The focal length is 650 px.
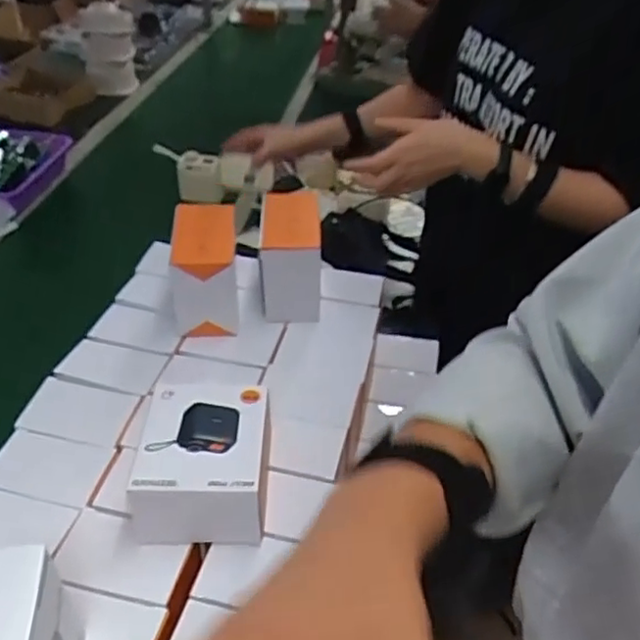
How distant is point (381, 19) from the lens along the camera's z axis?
6.336 ft

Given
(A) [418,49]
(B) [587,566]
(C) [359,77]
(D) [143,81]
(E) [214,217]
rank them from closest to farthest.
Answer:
1. (B) [587,566]
2. (E) [214,217]
3. (A) [418,49]
4. (D) [143,81]
5. (C) [359,77]

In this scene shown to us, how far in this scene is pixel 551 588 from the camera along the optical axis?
38.1cm

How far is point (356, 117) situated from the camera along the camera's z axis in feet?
3.93

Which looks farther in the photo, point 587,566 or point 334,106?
point 334,106

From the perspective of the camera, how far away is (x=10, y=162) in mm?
1352

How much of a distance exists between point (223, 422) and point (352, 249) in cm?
78.8

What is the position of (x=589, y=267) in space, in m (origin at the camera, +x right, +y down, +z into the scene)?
(0.158, -0.031, 0.380)

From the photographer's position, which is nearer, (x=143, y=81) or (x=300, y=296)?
(x=300, y=296)

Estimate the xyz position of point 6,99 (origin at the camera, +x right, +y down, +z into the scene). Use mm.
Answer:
(-841, -591, 1763)

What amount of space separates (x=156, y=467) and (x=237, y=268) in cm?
36.7

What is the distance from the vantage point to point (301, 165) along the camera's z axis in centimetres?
141.5

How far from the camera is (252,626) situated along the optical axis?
0.867 ft

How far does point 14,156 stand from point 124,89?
2.570 feet

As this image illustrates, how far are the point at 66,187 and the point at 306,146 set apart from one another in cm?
56.2

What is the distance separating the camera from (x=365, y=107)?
3.850 feet

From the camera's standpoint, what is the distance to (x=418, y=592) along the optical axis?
0.27m

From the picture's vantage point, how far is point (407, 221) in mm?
1411

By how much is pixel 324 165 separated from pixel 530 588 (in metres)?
1.17

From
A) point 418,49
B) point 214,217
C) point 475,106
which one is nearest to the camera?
point 214,217

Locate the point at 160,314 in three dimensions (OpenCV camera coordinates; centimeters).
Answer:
(-18.6, -0.7, 76.0)

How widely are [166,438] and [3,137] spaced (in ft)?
3.81

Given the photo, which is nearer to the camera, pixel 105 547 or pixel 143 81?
pixel 105 547
